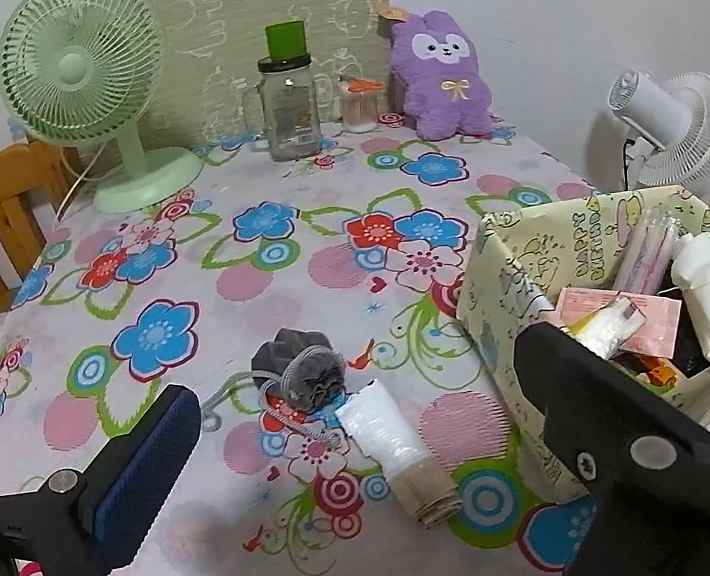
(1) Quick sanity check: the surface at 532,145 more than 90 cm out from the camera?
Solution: no
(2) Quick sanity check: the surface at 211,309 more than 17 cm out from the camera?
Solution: yes
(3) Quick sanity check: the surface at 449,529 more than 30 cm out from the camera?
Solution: no
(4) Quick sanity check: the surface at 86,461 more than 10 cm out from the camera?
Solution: yes
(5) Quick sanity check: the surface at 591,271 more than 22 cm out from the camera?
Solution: yes
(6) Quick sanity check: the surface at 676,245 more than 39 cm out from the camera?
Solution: no
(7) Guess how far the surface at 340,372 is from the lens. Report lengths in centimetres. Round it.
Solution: 27
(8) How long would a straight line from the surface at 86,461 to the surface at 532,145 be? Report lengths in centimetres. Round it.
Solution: 63
